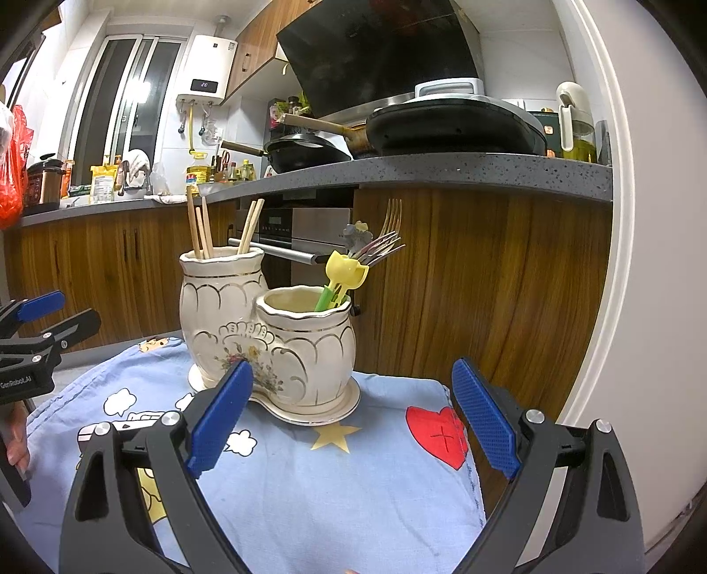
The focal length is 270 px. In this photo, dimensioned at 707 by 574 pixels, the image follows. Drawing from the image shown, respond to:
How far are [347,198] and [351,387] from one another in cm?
42.0

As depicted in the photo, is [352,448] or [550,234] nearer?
[352,448]

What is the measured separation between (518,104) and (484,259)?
29.86 inches

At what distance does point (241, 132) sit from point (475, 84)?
1.634 metres

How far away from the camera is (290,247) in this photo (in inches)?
26.11

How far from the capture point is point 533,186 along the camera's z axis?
25.0cm

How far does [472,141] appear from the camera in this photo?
300mm

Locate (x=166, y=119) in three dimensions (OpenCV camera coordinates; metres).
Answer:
(-1.248, -1.156, 1.253)

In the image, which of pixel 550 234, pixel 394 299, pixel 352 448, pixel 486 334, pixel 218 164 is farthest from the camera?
pixel 218 164

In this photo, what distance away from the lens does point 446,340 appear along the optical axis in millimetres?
398

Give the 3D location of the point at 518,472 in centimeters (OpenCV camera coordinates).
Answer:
(4.2, 4.6, 4.7)

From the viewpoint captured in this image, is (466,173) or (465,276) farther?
(465,276)

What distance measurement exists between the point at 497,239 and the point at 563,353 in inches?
6.96

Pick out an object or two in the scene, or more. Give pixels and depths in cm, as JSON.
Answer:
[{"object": "blue cartoon cloth", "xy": [354, 486], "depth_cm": 16.6}]

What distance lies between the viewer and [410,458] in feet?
0.638

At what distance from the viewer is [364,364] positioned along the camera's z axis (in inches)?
21.18

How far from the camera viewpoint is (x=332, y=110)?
114.0 centimetres

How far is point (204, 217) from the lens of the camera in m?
0.252
